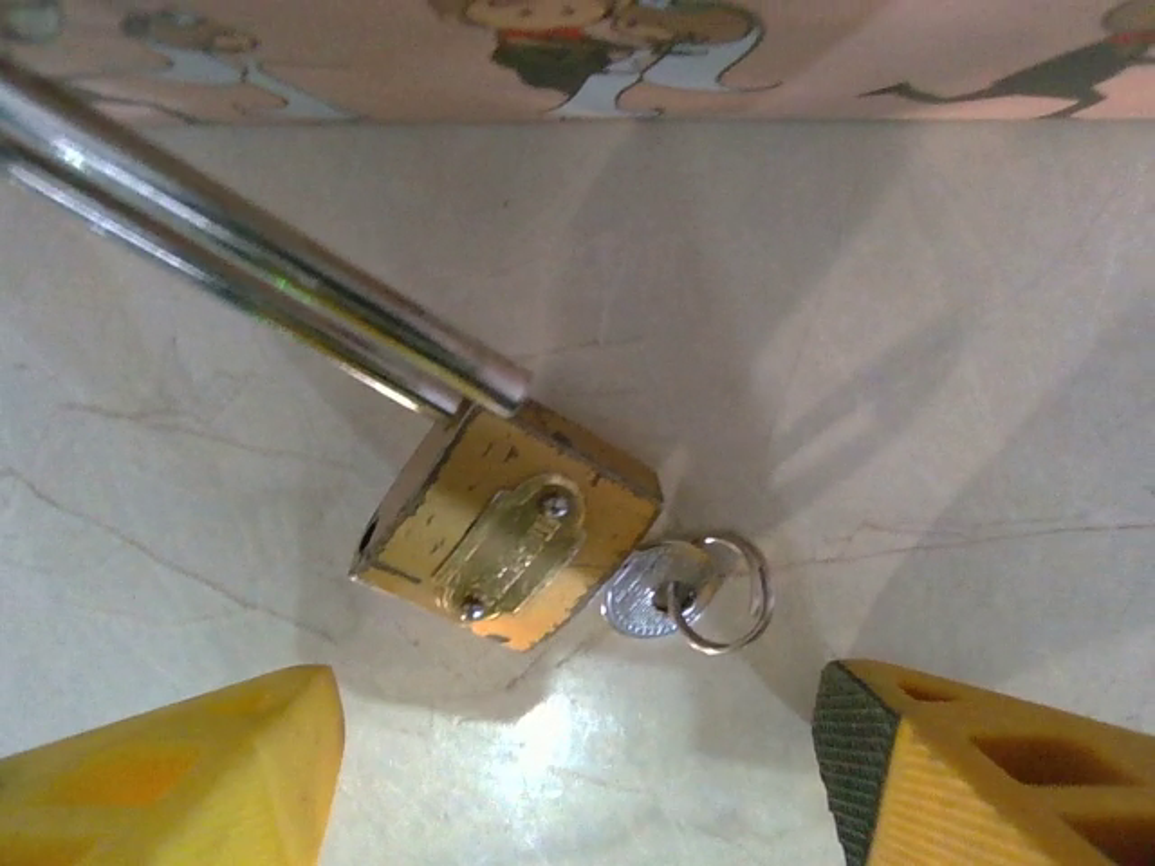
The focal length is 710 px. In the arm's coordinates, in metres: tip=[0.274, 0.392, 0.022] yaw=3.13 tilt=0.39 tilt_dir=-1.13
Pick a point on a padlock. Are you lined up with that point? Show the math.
Padlock: pixel (515, 513)
Spot straight below the gripper: (589, 676)
Offset right in the image ≈ -0.004 m
Offset up in the image ≈ 0.029 m
Image right, in the arm's axes = (cos(yaw), sin(yaw)) = (cos(3.13), sin(3.13)) = (-1.000, 0.012)
Image up, in the arm's axes = (-sin(yaw), cos(yaw)) = (-0.012, -1.000)
Move = offset right * image right + offset up * image up = -0.004 * (-1.000, 0.012) + 0.029 * (-0.012, -1.000) = (0.004, -0.029) m
New position = tip + move = (0.274, 0.392) + (0.004, -0.029) = (0.278, 0.363) m
Distance to move = sqrt(0.004^2 + (-0.029)^2) = 0.029 m
Lined up (within 0.02 m)? 0.029 >= 0.02, so no
